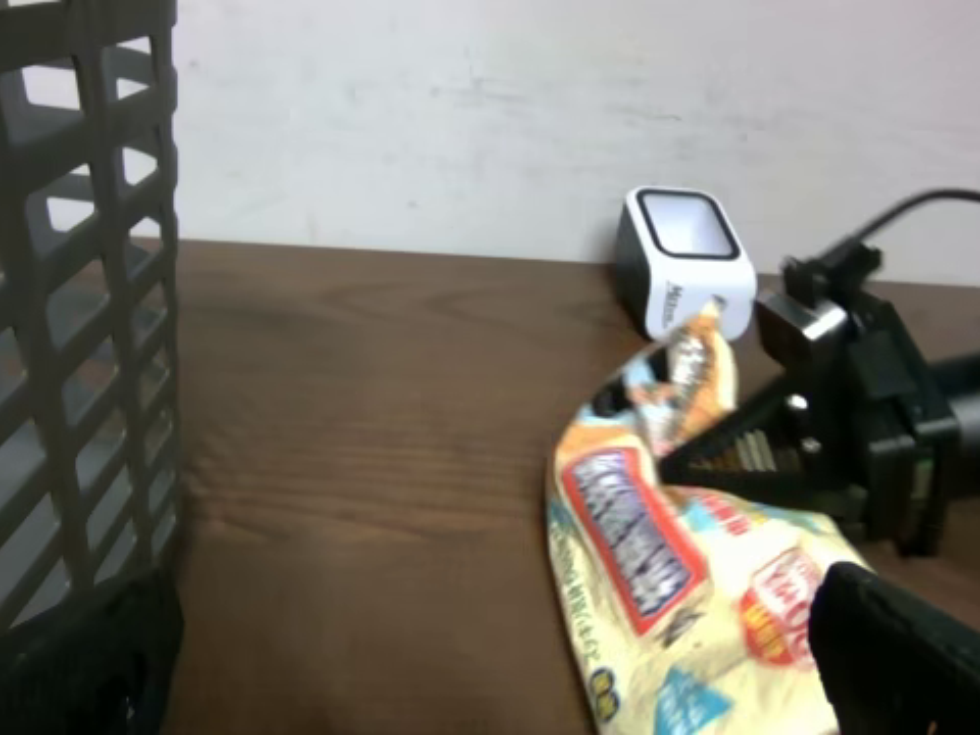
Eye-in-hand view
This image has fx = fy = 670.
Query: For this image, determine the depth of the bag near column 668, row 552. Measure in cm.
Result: 25.2
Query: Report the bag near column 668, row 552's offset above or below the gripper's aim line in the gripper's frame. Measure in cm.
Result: 10.2 down
